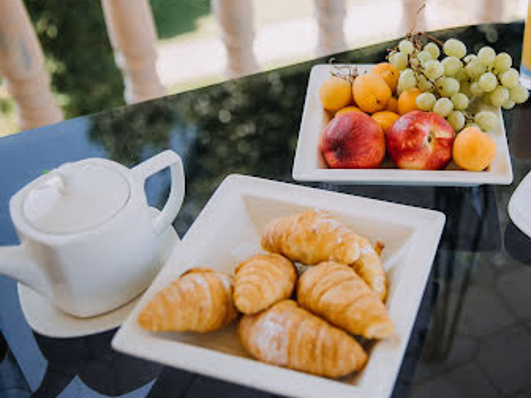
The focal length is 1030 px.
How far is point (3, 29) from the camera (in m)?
1.325
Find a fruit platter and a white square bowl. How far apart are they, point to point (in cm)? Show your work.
Fruit platter: at (410, 116), depth ≈ 102.7 cm
White square bowl: at (387, 171), depth ≈ 100.4 cm
Offset in the image plane ≈ 5.9 cm
Depth offset = 102.7 - 100.4 = 2.3 cm
Total distance = √(offset in the image plane² + depth offset²) = √(5.9² + 2.3²) = 6.3 cm
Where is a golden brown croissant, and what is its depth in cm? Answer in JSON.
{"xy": [301, 341], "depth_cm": 81.8}
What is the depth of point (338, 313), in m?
0.833
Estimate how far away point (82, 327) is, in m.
0.891
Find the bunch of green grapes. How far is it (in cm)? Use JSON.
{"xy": [457, 79], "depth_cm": 111.2}
